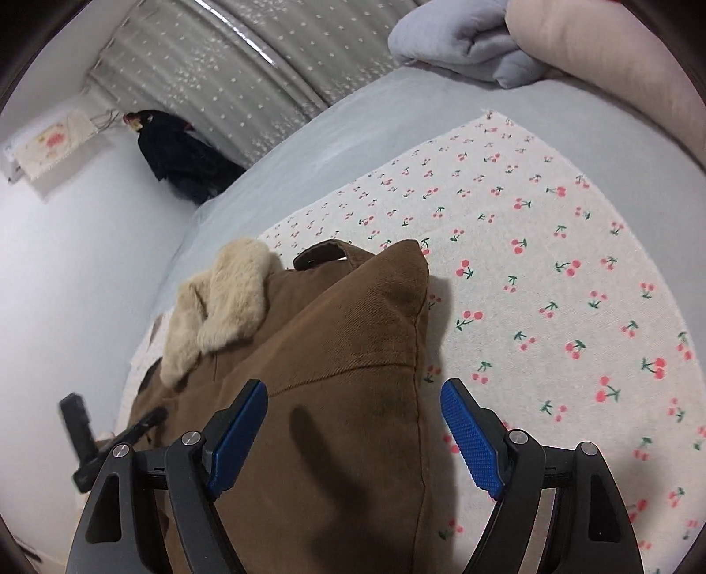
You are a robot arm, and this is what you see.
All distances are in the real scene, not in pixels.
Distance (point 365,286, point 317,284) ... 82 mm.
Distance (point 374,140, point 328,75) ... 1663 mm.
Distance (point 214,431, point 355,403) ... 64 mm.
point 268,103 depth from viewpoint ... 1484 mm.
